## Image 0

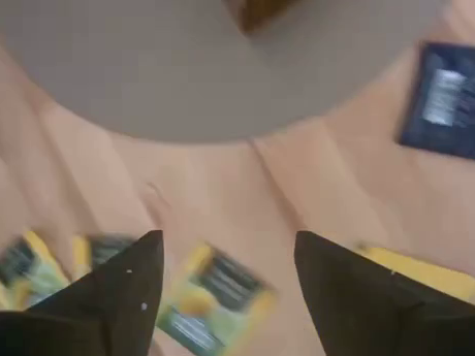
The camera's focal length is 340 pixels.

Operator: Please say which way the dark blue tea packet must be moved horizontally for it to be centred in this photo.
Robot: left
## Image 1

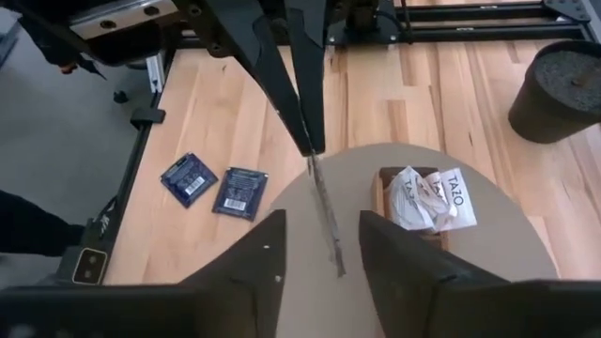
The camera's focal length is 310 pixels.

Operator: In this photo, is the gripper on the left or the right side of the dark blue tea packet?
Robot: right
